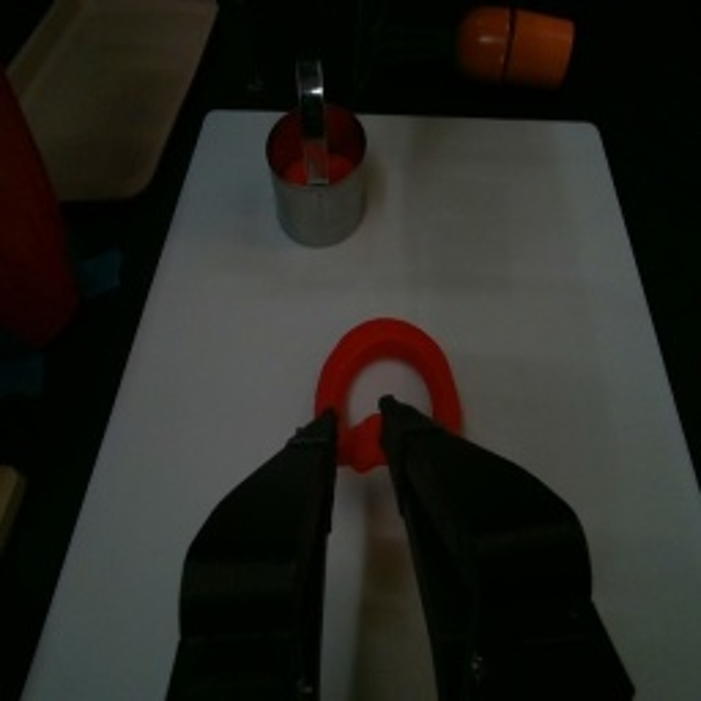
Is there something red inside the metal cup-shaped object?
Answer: Yes, there is something red inside it.
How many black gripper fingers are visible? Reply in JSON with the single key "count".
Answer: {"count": 2}
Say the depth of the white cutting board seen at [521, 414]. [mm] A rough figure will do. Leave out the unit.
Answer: 194
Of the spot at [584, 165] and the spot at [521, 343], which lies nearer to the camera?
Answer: spot at [521, 343]
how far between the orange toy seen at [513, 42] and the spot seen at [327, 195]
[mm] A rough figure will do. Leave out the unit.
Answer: 162
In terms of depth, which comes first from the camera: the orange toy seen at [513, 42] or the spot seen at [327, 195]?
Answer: spot seen at [327, 195]
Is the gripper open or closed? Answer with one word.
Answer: Open
